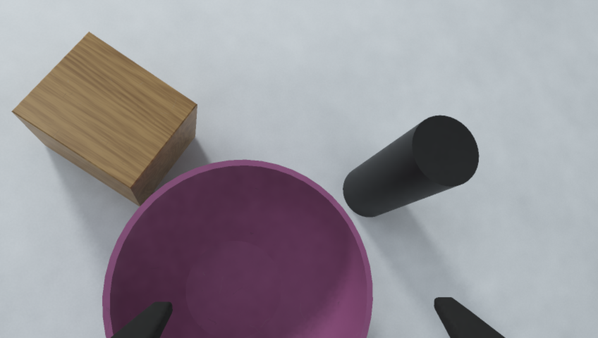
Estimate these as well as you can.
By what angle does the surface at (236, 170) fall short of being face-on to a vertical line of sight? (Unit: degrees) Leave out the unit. 87
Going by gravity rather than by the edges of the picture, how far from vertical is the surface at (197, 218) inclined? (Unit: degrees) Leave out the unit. 46
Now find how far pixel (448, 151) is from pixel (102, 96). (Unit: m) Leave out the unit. 0.155
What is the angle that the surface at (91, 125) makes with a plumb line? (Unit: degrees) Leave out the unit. 90
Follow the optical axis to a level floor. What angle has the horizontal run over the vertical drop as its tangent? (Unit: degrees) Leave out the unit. 20
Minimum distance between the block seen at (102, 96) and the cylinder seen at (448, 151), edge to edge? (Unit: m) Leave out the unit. 0.092
